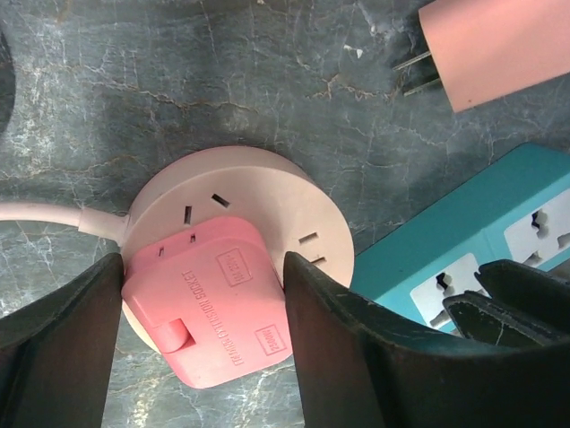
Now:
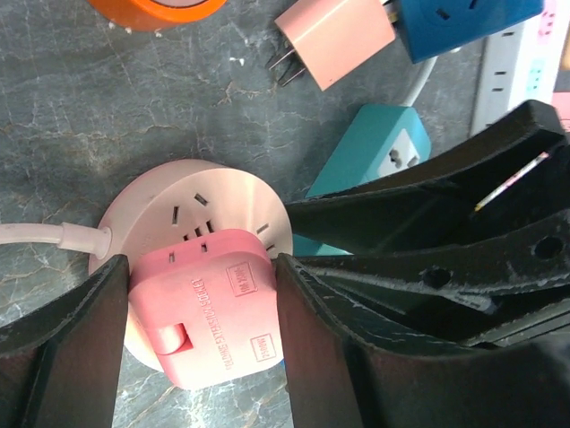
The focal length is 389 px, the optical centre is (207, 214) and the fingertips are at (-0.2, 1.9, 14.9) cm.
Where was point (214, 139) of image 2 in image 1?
[297, 135]
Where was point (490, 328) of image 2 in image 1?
out of view
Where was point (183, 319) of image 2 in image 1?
[180, 315]
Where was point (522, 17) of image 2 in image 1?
out of view
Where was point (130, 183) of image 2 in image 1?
[183, 157]
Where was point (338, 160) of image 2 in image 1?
[454, 201]
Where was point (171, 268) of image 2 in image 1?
[159, 262]
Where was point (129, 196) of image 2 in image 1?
[167, 174]
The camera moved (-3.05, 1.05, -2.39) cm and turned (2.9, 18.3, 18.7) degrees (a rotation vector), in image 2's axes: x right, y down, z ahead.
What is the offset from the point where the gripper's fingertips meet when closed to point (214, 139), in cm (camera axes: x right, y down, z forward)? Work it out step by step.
Same point in image 1: (297, 135)
Lens distortion: small
Corrected for the turn = (297, 135) rotated by (-2.9, -18.3, -18.7) degrees = (147, 152)
Shift in x = 147 - 214 = -67 px
Pixels from centre = 147 - 207 = -60 px
Depth = (focal length * move right - pixels from centre * move ahead) / shift = (389 * (-3.05) - (-60) * (-2.39)) / (-67) = (-1186.45 - 143.4) / (-67) = -1329.85 / (-67) = 19.8 cm
Right of the camera = (x - centre x) * depth / focal length = (214 - 207) * 19.8 / 389 = 0.4 cm
Down from the camera = (y - centre y) * depth / focal length = (139 - 214) * 19.8 / 389 = -3.8 cm
Offset = (right, down, depth) - fingertips = (0.4, -3.8, 19.8) - (-0.2, 1.9, 14.9) = (0.6, -5.7, 4.9) cm
If I closed now, would that point be between the fingertips? no
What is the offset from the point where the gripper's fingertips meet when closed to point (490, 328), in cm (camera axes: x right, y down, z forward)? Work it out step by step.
Same point in image 1: out of view, so can't triangulate
Estimated depth ~ 13.1 cm
Right of the camera ~ 9.7 cm
Down from the camera ~ 3.9 cm
Offset = (right, down, depth) - fingertips = (9.7, 3.9, 13.1) - (-0.2, 1.9, 14.9) = (9.9, 2.0, -1.8) cm
If I closed now, would that point be between the fingertips? no
